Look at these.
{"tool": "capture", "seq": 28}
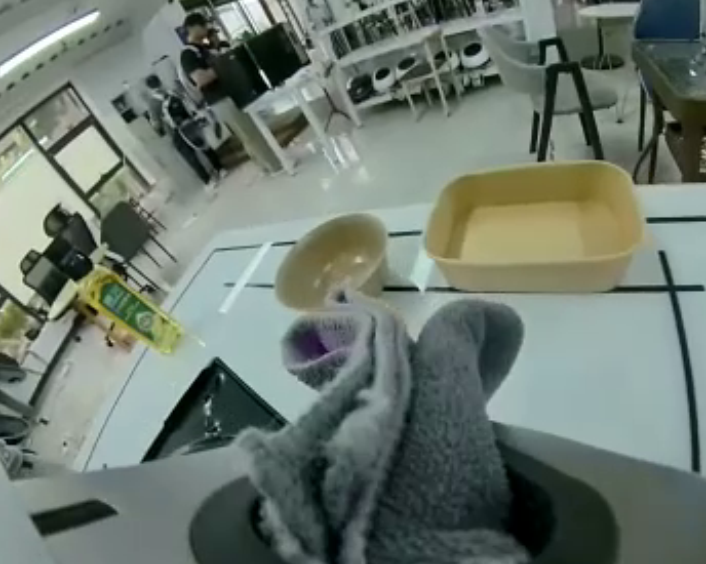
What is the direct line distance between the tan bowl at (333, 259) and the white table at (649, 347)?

11.3 inches

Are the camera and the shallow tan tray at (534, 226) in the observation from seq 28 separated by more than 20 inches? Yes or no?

no

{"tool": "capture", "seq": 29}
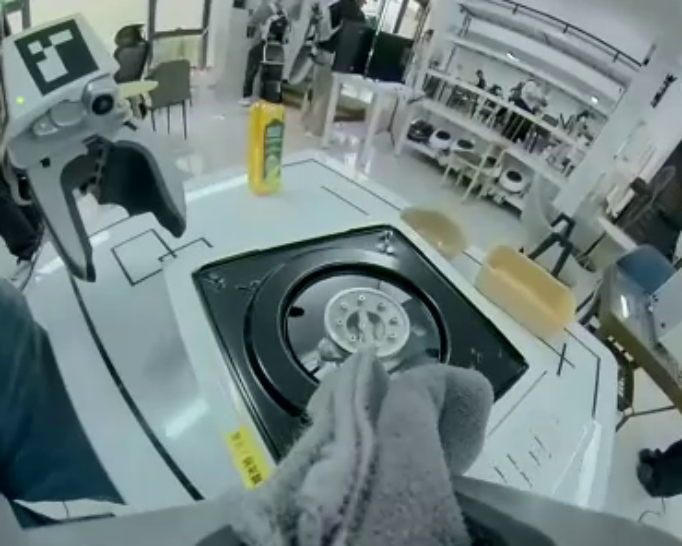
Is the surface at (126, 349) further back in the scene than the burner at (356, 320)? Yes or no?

yes

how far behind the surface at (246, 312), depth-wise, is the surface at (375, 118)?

96.5 inches

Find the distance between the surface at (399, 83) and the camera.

99.8 inches

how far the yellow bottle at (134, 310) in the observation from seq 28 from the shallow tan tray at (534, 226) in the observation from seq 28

18.3 inches

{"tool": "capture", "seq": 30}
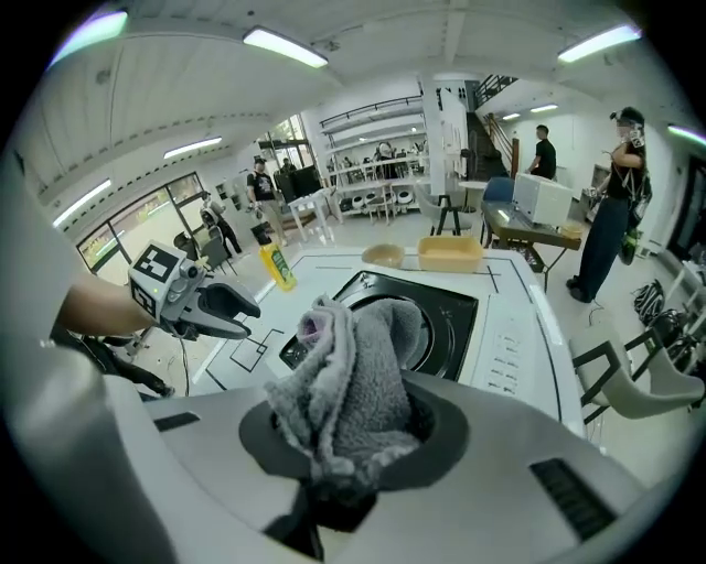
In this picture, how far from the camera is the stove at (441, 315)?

8.2 inches

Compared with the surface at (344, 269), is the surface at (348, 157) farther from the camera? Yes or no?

yes

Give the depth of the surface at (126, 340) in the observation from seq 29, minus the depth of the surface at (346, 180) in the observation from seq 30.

-129.0 inches

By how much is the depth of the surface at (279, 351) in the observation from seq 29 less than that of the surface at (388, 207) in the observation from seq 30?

109.4 inches

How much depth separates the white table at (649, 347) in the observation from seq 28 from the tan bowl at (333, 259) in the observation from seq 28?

7.3 inches

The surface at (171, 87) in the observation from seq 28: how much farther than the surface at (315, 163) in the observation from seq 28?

47.9 inches

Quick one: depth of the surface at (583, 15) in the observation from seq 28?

43.2 inches

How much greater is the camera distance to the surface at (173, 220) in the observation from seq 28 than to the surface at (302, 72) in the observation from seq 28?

67.5 inches

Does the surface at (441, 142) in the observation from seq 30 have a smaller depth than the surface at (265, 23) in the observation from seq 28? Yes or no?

yes

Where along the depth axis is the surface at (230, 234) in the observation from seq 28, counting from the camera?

21.8 inches

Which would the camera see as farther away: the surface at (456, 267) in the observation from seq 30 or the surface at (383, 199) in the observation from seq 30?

the surface at (383, 199) in the observation from seq 30

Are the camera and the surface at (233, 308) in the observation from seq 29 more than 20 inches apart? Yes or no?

no

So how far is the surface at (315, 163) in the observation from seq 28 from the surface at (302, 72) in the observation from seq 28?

33.0 inches

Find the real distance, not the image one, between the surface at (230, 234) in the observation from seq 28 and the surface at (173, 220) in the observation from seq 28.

165.4 inches

